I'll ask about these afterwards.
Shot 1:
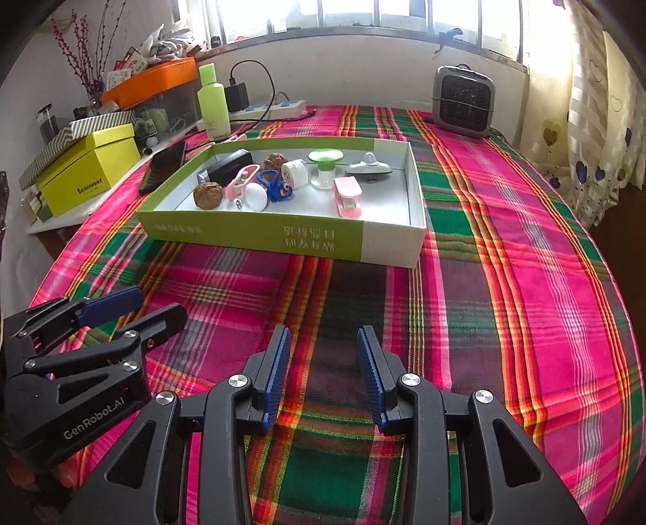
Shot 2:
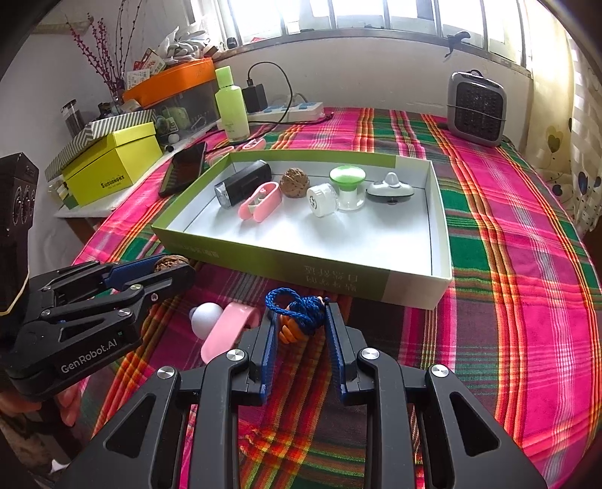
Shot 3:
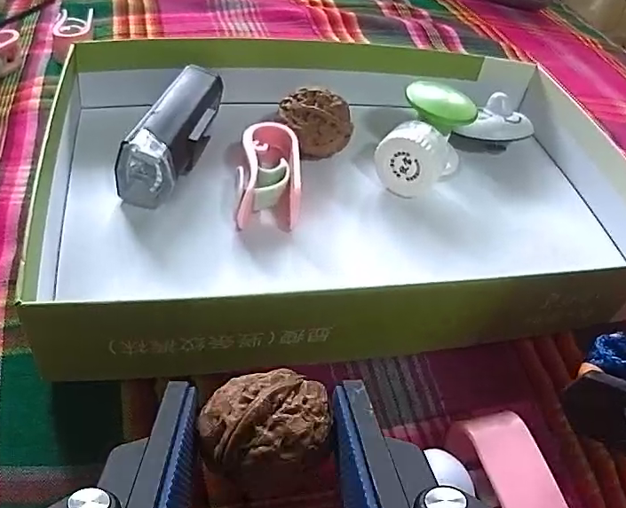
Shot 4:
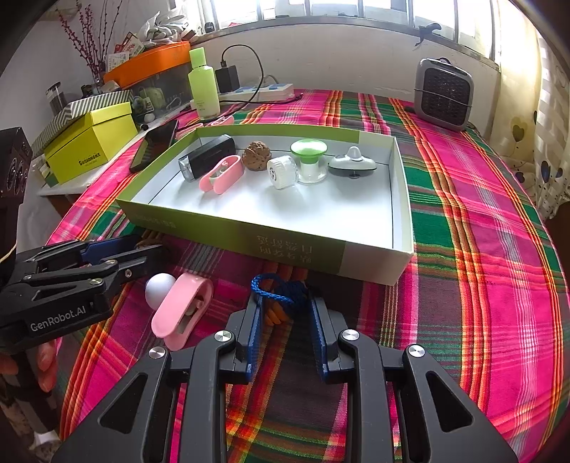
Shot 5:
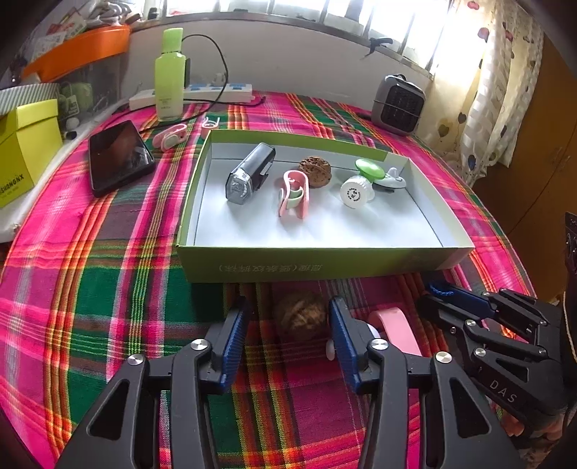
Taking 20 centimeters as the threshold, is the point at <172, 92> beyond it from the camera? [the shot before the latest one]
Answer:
yes
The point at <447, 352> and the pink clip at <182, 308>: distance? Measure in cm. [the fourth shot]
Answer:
I get 16.0 centimeters.
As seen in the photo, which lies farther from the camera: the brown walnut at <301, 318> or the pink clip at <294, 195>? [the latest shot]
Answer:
The pink clip is the more distant one.
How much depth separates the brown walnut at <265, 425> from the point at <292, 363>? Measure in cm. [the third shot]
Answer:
Depth difference is 5.3 centimeters.
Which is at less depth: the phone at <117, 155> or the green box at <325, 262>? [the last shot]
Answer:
Going with the green box.
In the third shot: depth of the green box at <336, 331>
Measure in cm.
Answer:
Its depth is about 14.9 centimeters.
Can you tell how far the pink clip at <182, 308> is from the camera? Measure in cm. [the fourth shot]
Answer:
That's 10.8 centimeters.
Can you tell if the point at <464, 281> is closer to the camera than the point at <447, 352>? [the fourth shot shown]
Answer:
no
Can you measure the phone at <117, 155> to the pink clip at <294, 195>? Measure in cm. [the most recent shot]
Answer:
About 20.7 centimeters apart.
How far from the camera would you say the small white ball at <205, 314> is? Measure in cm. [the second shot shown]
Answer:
Estimated at 13.4 centimeters.
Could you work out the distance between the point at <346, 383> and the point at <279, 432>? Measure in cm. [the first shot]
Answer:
Around 4.2 centimeters.
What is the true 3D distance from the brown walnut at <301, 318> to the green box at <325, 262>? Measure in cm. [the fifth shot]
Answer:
Estimated: 3.5 centimeters.
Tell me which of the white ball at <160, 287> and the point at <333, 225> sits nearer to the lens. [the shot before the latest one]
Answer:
That would be the white ball at <160, 287>.
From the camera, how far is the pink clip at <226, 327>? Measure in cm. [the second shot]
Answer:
Its depth is about 12.7 centimeters.
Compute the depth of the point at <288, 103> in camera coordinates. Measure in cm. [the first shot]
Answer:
It's about 42.7 centimeters away.
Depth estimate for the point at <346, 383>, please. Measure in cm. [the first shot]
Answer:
11.7 centimeters from the camera.
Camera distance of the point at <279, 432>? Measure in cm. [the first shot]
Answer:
10.1 centimeters from the camera.
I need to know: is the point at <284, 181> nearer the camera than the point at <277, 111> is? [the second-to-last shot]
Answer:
yes
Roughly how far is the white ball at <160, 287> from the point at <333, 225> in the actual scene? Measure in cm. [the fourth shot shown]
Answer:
Roughly 12.8 centimeters.
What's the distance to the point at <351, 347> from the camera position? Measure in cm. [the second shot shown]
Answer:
Estimated at 8.2 centimeters.
